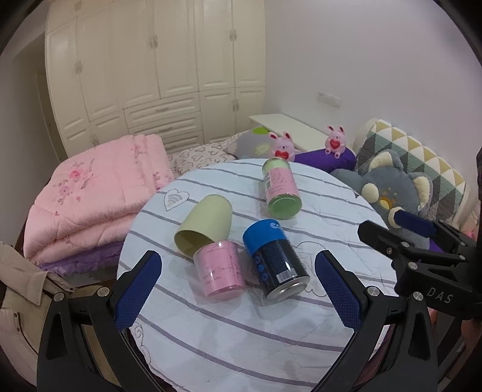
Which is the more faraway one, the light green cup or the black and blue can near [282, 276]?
the light green cup
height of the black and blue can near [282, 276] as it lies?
58 mm
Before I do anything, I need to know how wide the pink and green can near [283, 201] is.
62 mm
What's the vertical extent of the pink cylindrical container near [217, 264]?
60 mm
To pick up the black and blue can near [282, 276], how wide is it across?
59 mm
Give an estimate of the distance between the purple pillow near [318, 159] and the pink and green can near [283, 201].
610 mm
